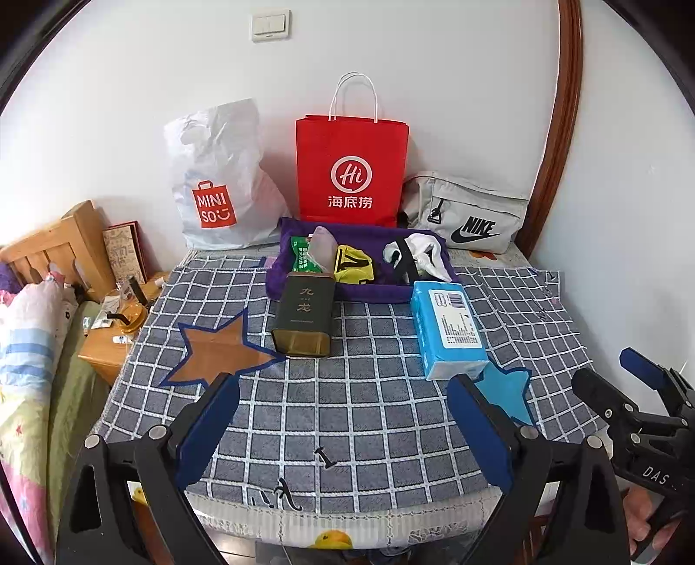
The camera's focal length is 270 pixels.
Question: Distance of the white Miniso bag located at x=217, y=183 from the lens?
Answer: 41.7 centimetres

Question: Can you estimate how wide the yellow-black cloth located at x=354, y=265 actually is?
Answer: 7.3 centimetres

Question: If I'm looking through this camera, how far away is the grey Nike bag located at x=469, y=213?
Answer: 55.7 centimetres

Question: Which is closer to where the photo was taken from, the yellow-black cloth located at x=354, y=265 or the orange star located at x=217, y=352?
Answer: The orange star

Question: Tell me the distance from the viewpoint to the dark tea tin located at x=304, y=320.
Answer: 35.4 centimetres

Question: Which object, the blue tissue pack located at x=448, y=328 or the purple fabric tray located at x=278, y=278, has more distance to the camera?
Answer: The purple fabric tray

